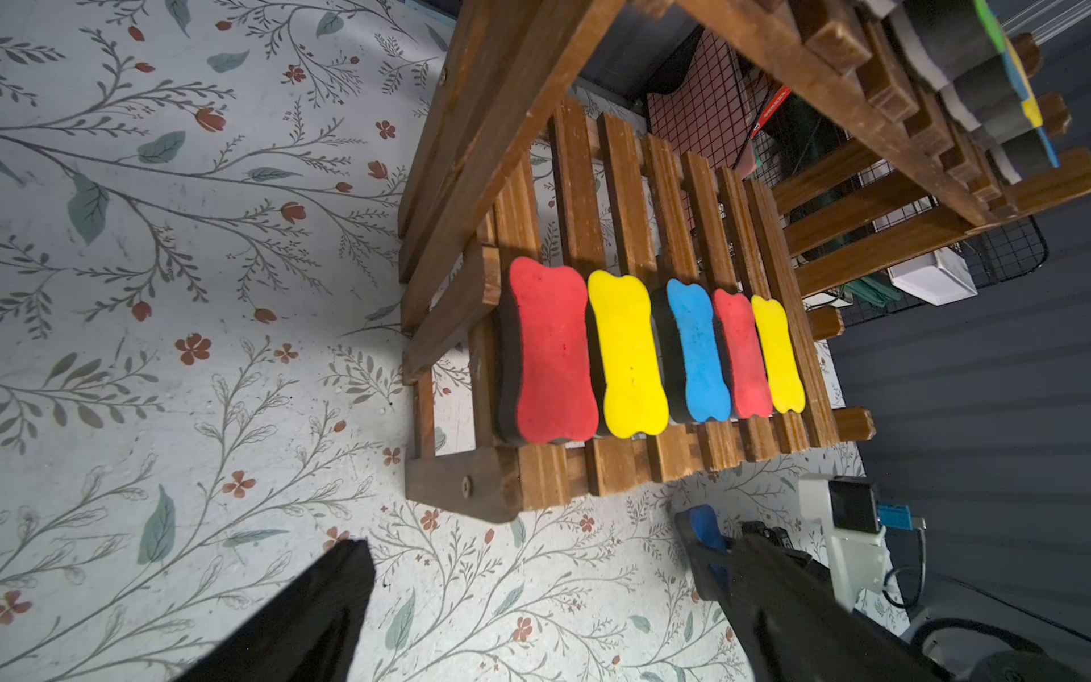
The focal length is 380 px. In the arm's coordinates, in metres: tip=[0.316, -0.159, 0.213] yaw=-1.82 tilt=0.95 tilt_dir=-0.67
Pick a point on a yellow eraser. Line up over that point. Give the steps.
Yellow eraser: at (634, 403)
Where the gripper would land: (397, 522)
Gap right in the image ~ 0.062 m
Gap up in the image ~ 0.048 m
Image right, in the arm's axes = (cos(yaw), sin(yaw)) = (cos(-1.82), sin(-1.82)) = (-0.247, -0.969)
Image up, in the arm's axes = (-sin(yaw), cos(yaw)) = (0.969, -0.247)
Move = gap right * image right + gap up * image up = 0.062 * (-0.247, -0.969) + 0.048 * (0.969, -0.247) = (0.031, -0.072) m
New position = tip + move = (0.316, -0.159) + (0.031, -0.072) = (0.347, -0.231) m
Length of the move = sqrt(0.031**2 + (-0.072)**2) = 0.078 m
Lined up before moving (within 0.02 m)? 0.078 >= 0.02, so no
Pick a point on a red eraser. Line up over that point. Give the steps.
Red eraser: at (752, 396)
Where the gripper would land: (397, 522)
Gap right in the image ~ 0.146 m
Gap up in the image ~ 0.061 m
Image right, in the arm's axes = (cos(yaw), sin(yaw)) = (cos(-1.82), sin(-1.82)) = (-0.247, -0.969)
Image up, in the arm's axes = (-sin(yaw), cos(yaw)) = (0.969, -0.247)
Move = gap right * image right + gap up * image up = 0.146 * (-0.247, -0.969) + 0.061 * (0.969, -0.247) = (0.023, -0.157) m
New position = tip + move = (0.316, -0.159) + (0.023, -0.157) = (0.339, -0.316) m
Length of the move = sqrt(0.023**2 + (-0.157)**2) = 0.159 m
Lined up before moving (within 0.02 m)? 0.159 >= 0.02, so no
